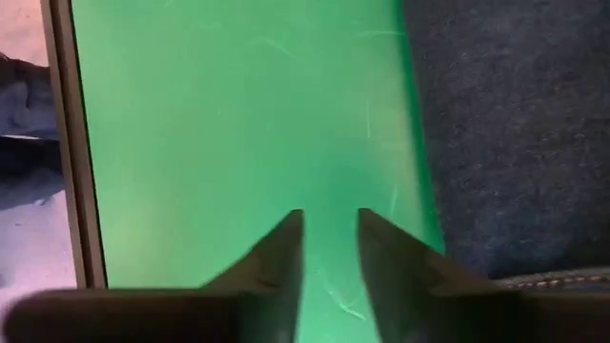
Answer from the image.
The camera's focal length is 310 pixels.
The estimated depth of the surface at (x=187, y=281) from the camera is 18.2 cm.
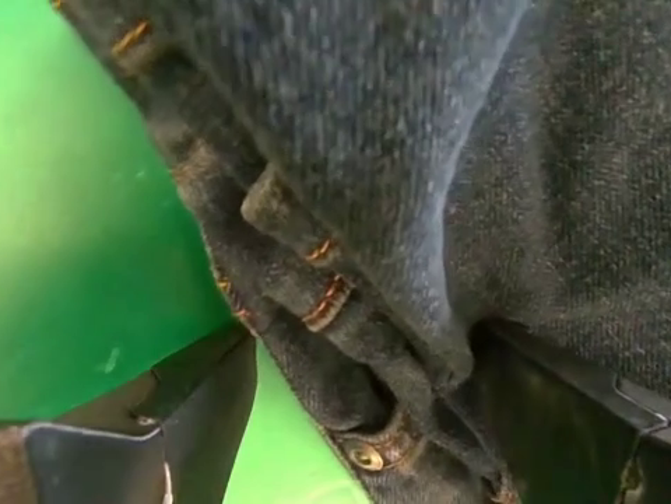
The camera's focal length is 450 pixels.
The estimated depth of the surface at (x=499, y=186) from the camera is 9.7 cm.
